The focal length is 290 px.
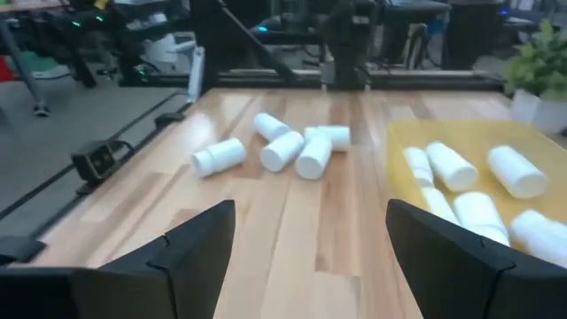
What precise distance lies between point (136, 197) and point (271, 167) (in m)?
0.19

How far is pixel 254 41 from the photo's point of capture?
73.4 centimetres

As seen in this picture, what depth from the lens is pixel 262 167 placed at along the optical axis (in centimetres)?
43.9

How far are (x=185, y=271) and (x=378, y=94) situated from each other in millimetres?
699

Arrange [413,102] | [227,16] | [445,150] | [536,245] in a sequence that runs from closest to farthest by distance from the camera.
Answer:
[536,245]
[445,150]
[413,102]
[227,16]

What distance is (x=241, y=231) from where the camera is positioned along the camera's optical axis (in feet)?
1.08

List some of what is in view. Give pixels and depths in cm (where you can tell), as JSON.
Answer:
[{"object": "loose pill bottles", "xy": [313, 159], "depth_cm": 38.7}, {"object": "basket", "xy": [400, 141]}]

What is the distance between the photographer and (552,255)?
25.5cm

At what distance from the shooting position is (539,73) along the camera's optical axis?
452 mm

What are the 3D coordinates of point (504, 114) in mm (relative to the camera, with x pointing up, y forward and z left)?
(92, 568, -439)

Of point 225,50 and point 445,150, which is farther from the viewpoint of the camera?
point 225,50

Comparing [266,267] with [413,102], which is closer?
[266,267]

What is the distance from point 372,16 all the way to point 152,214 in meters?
0.49

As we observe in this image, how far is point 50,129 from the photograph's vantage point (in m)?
2.27

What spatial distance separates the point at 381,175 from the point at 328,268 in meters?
0.18

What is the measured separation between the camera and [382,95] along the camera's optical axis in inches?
26.99

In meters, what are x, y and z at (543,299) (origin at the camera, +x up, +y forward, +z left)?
(-0.023, 0.047, -0.043)

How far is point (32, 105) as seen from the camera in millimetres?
2737
